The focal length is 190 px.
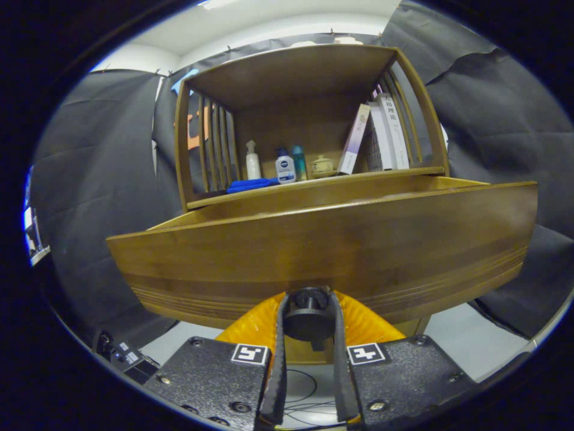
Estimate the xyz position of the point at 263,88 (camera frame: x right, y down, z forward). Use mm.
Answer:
(-93, -461, 478)

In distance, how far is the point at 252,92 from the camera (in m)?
0.497

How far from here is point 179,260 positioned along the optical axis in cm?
16.4

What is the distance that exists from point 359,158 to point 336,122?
175mm

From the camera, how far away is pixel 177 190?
3.500ft

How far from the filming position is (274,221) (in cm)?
14.0

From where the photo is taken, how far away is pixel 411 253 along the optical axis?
12.8 cm

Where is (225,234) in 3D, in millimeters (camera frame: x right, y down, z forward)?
(-50, 17, 149)

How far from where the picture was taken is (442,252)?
0.403 ft

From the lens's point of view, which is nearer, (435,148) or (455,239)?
(455,239)

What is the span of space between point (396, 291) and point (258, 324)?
12.0 centimetres

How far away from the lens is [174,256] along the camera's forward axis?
164mm

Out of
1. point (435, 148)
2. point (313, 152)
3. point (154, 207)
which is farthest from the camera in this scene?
point (154, 207)

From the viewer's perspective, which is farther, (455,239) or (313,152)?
(313,152)

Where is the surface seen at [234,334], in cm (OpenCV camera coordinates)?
(-3.2, 7.4, 8.4)

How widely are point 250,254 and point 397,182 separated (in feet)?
0.988

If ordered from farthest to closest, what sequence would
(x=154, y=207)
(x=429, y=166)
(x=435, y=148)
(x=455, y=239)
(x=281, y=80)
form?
(x=154, y=207) > (x=281, y=80) > (x=429, y=166) > (x=435, y=148) > (x=455, y=239)

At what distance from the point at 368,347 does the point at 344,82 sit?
2.329ft

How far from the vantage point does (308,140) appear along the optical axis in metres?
0.632

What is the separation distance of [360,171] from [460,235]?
1.807 ft

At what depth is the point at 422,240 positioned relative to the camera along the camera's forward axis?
4.89 inches

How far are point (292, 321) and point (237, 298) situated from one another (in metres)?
0.079
